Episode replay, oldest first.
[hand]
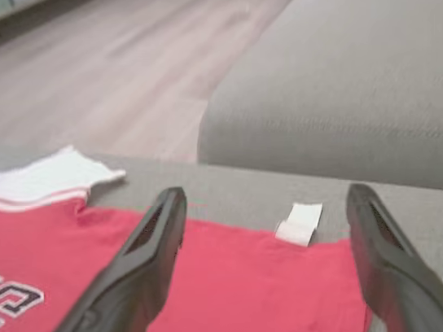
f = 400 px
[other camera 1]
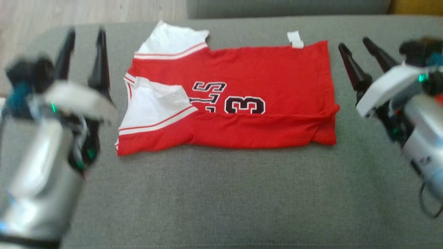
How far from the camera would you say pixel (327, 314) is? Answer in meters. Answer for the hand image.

0.240

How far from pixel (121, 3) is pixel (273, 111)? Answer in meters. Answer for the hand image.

2.439

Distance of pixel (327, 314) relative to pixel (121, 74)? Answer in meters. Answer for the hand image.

1.574

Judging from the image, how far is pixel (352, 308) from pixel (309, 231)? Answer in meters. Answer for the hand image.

0.073

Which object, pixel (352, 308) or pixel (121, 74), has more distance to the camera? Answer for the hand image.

pixel (121, 74)

